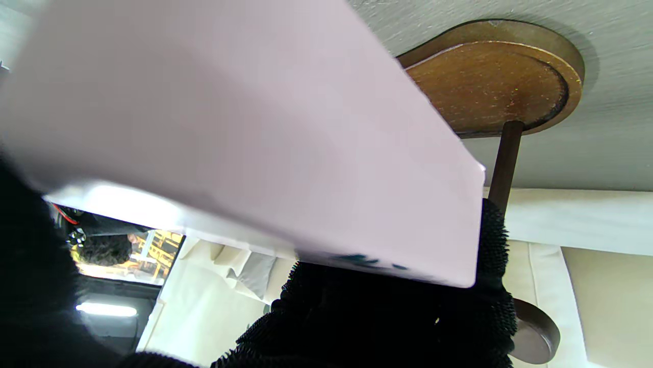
farther item, pixel <588, 72> vs pixel <403, 164> ... pixel <588, 72>
far object pixel <575, 210> vs pixel <488, 61> ... pixel <575, 210>
larger camera distance pixel <258, 44> or pixel <473, 52> ... pixel <473, 52>
pixel <630, 43> camera distance ... 144 mm
Euclidean pixel <403, 164>–pixel <575, 210> ... 375 mm
direct distance pixel <630, 43>–pixel <258, 44> ... 206 mm
straight-line distance pixel <473, 52> to pixel <488, 61> ... 12 mm
